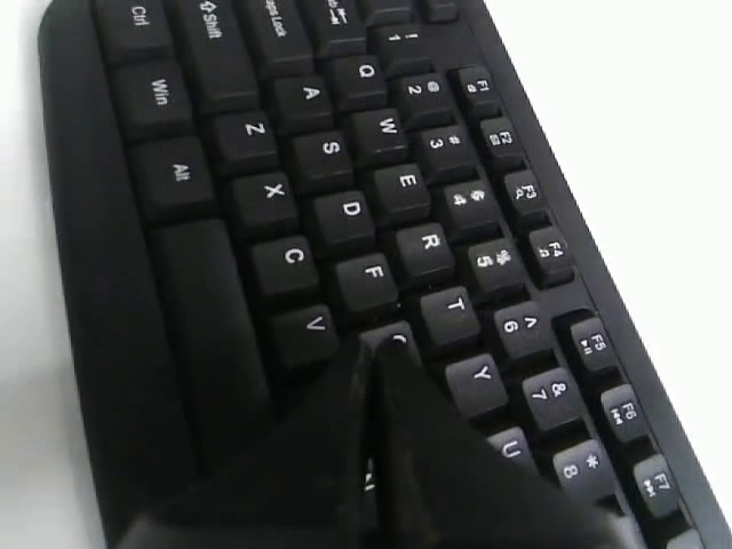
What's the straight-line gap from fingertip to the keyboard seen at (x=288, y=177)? 6.7 cm
